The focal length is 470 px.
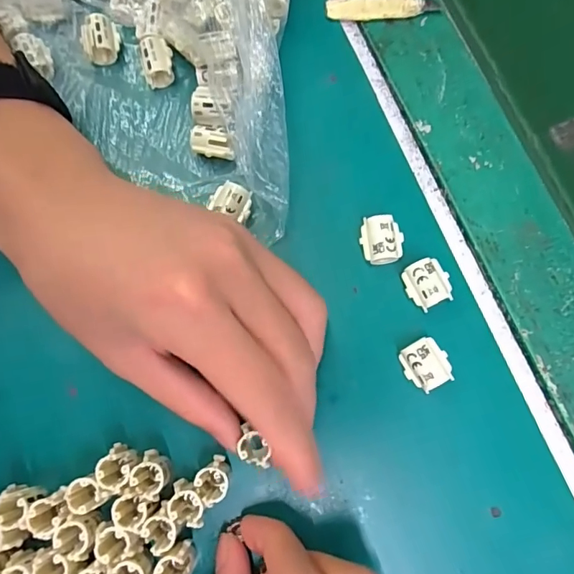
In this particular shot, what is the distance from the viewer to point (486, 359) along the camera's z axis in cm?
22.3

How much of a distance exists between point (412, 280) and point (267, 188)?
8.1 cm

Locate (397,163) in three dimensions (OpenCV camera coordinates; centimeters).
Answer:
(5.8, -6.4, 24.8)

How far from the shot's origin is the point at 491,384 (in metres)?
0.22

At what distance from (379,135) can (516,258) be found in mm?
94

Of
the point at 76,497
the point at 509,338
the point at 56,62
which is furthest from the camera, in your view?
the point at 56,62

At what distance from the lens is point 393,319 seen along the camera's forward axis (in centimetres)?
22.8

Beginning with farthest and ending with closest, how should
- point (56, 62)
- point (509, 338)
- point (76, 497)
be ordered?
point (56, 62) > point (509, 338) > point (76, 497)

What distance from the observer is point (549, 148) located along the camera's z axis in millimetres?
255

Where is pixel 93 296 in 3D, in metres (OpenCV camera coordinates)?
(-0.069, 0.003, 0.169)

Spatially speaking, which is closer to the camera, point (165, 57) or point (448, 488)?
point (448, 488)

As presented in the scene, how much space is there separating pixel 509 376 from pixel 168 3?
0.844ft

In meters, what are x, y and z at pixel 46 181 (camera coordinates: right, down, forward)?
(-0.100, -0.044, 0.196)

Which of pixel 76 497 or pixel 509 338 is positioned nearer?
pixel 76 497

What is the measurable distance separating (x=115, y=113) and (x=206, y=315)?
14.9 cm

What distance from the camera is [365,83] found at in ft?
0.85

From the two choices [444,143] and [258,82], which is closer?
[258,82]

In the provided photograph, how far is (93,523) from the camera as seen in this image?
0.20 m

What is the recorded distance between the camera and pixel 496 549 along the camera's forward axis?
0.21 m

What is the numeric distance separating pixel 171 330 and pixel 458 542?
0.528 ft

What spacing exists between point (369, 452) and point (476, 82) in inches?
7.87

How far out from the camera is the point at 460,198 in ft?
0.80

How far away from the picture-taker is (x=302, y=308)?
0.19m
